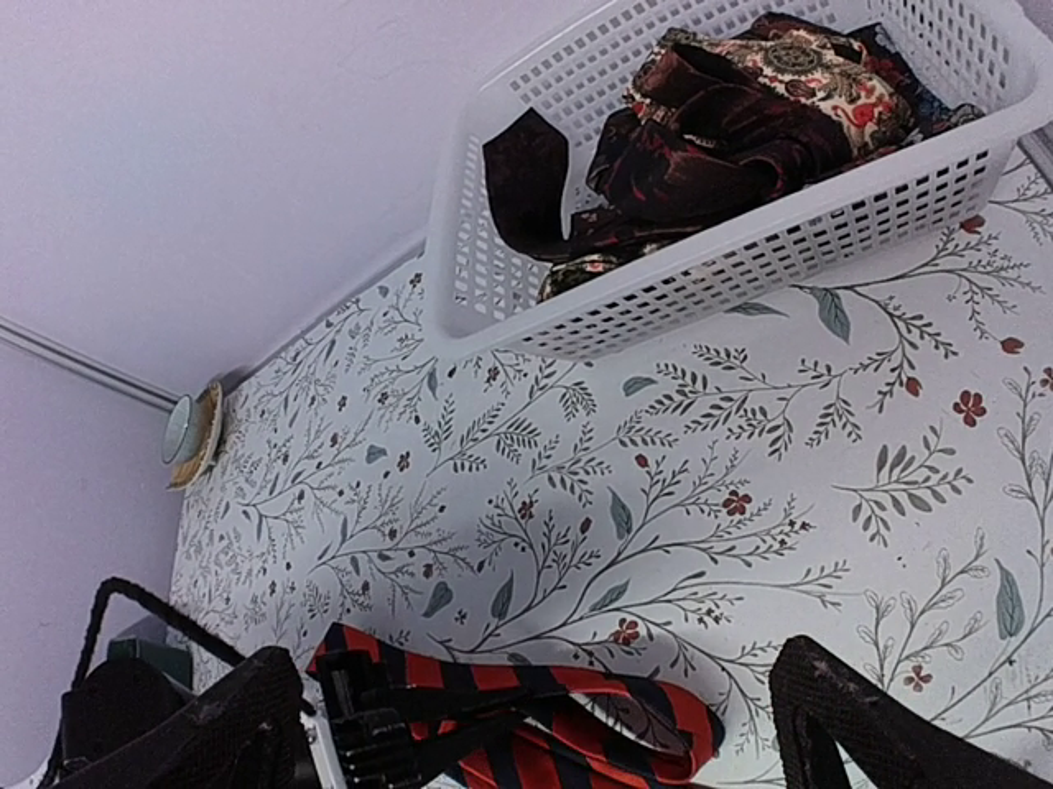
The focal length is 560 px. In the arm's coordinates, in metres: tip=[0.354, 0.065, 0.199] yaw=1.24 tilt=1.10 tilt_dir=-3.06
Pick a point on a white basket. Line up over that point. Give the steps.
White basket: at (589, 73)
Spot straight below the gripper: (790, 656)
Gap right in the picture ≈ -0.024 m
Gap up in the picture ≈ 0.397 m
Picture right, in the arm's axes = (cos(yaw), sin(yaw)) = (cos(1.24), sin(1.24)) = (0.325, 0.946)
Picture up, in the arm's axes = (-sin(yaw), cos(yaw)) = (-0.946, 0.325)
Move = gap right · picture right + gap up · picture up = -0.024 · (0.325, 0.946) + 0.397 · (-0.946, 0.325) = (-0.383, 0.106) m
Goal = tip + move = (0.354, 0.065) + (-0.383, 0.106) = (-0.029, 0.171) m
Length of the move = √((-0.383)² + 0.106²) = 0.397 m
Already lined up (within 0.02 m)? 0.397 ≥ 0.02, so no
